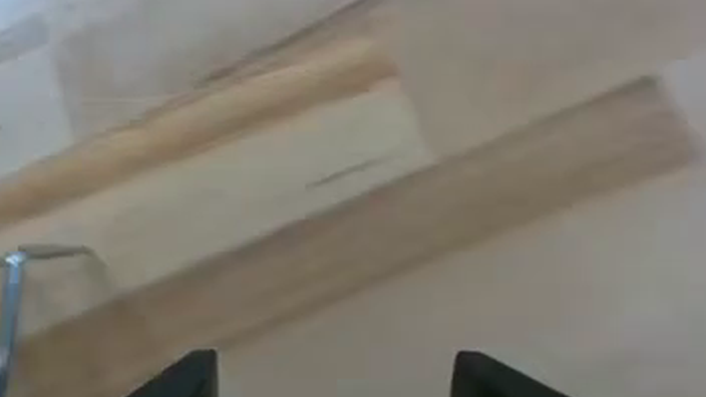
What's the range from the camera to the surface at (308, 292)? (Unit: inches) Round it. Roughly 7 in.
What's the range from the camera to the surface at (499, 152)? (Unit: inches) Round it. Roughly 7 in.
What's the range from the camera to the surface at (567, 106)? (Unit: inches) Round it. Roughly 7 in.
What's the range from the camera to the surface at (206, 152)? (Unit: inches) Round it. Roughly 7 in.
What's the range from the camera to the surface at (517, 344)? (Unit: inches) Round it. Roughly 6 in.
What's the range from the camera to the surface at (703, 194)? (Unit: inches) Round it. Roughly 7 in.
